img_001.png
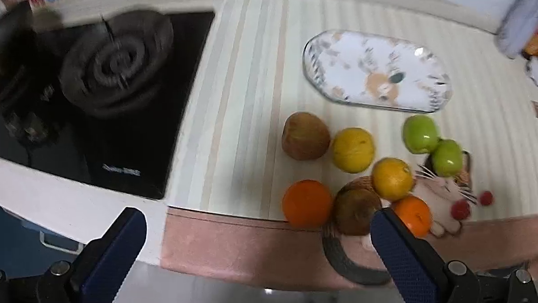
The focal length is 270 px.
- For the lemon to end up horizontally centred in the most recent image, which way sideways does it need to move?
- left
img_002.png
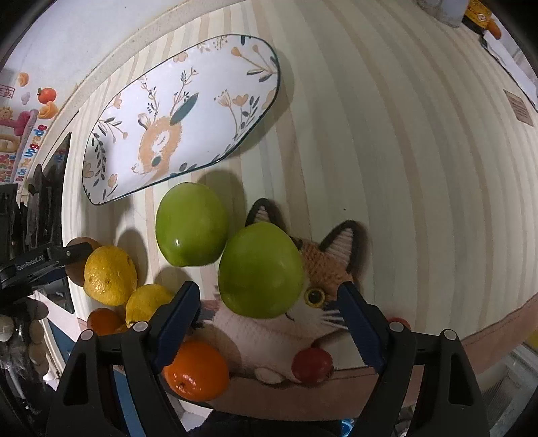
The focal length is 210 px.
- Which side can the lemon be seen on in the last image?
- left
